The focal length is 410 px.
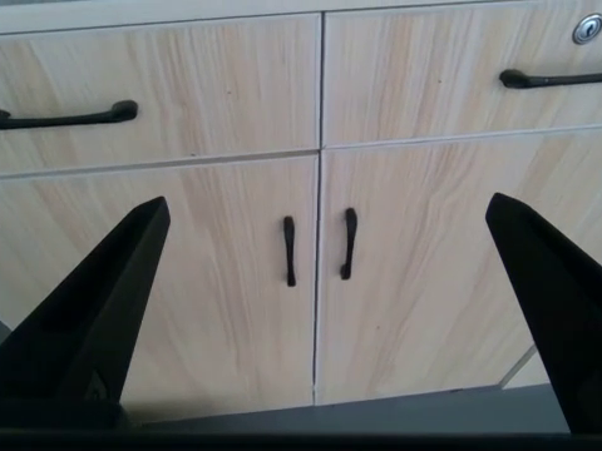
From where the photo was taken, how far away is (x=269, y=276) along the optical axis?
599 mm

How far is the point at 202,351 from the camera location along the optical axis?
78.6cm

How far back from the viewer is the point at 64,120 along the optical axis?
338mm

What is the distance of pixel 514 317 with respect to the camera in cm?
83.4

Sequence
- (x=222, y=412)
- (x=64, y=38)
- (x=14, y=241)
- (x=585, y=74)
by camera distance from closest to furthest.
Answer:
(x=64, y=38) < (x=585, y=74) < (x=14, y=241) < (x=222, y=412)

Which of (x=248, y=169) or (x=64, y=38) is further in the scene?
(x=248, y=169)

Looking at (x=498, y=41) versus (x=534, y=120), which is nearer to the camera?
(x=498, y=41)

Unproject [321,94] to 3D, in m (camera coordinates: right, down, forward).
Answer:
(0.018, -0.117, 0.366)

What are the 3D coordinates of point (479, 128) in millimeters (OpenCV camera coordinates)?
(187, -102, 429)

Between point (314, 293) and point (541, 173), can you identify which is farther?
point (314, 293)

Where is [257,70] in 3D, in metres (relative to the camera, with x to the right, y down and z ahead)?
(-0.036, -0.128, 0.339)

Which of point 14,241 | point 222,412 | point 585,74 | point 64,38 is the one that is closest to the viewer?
point 64,38

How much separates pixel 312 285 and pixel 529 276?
53.9 centimetres

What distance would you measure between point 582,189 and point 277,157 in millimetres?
420

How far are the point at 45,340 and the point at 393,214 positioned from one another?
1.565 ft

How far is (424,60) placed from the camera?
1.169ft

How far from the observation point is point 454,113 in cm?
40.8

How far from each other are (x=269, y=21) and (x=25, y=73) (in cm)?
19.3

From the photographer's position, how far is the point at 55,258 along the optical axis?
51.4 cm

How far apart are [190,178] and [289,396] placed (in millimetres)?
773

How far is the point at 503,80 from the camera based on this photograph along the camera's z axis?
36.8 centimetres

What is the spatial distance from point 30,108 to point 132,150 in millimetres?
86

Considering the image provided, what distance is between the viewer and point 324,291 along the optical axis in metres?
0.65
